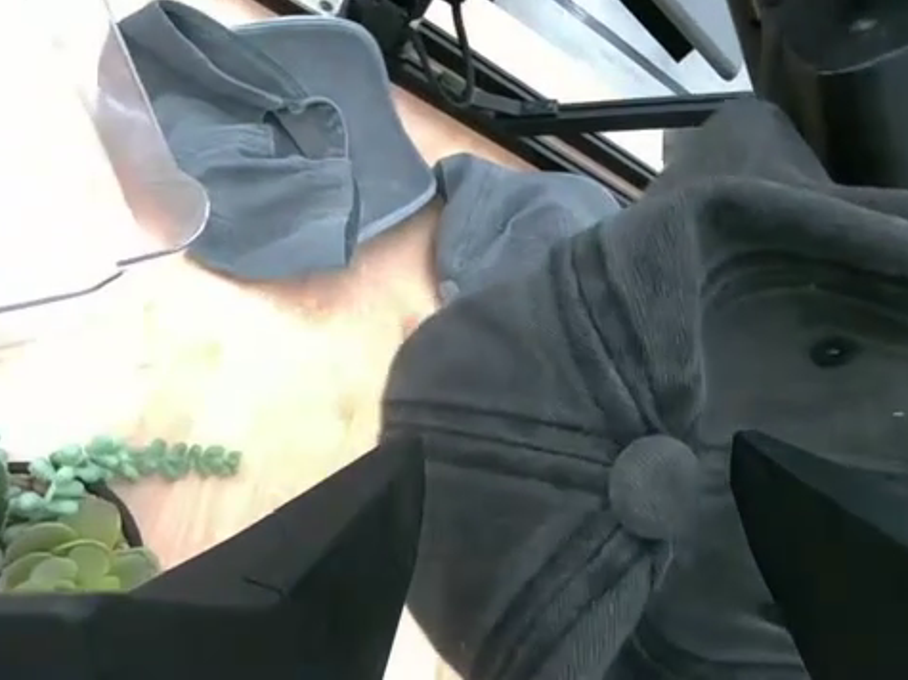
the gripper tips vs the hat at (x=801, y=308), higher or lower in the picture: Lower
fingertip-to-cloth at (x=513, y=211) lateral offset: Left: 0.5 inches
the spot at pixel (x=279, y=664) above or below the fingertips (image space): Below
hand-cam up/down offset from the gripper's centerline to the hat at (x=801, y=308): Up: 0.9 inches
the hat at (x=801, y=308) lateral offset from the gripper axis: Right: 1.7 inches
